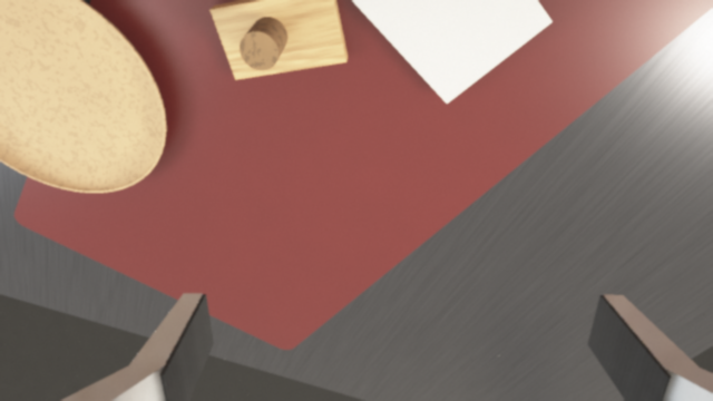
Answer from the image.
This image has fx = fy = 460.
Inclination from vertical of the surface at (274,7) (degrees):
90
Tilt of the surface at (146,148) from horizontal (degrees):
23
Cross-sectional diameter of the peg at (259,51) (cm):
2
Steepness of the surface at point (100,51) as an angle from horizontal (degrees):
0
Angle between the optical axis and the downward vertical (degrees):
38
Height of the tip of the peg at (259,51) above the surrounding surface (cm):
3
